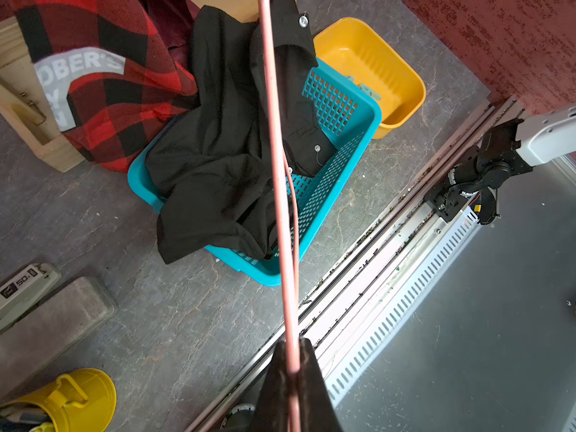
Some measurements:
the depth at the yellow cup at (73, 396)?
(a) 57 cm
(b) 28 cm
(b) 28 cm
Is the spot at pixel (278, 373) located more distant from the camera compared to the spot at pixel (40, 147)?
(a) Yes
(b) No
(b) No
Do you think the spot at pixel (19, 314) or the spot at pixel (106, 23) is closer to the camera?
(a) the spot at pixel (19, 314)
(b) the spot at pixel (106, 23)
(b) the spot at pixel (106, 23)
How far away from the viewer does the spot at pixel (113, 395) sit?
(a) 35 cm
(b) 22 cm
(a) 35 cm
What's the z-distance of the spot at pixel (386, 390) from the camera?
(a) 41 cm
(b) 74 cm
(a) 41 cm
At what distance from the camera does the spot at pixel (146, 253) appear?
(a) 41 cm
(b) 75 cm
(a) 41 cm
